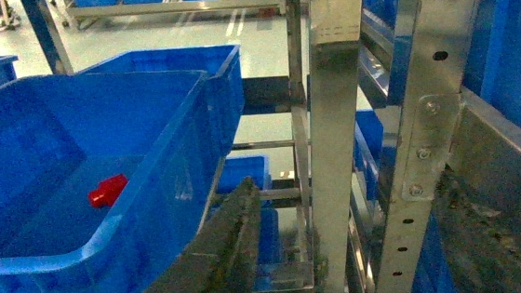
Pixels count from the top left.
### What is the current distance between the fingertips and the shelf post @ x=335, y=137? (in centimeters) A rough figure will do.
about 22 cm

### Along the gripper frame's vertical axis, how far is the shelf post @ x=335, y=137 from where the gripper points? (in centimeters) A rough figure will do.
9 cm down

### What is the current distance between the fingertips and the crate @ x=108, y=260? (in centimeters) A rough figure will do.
about 25 cm

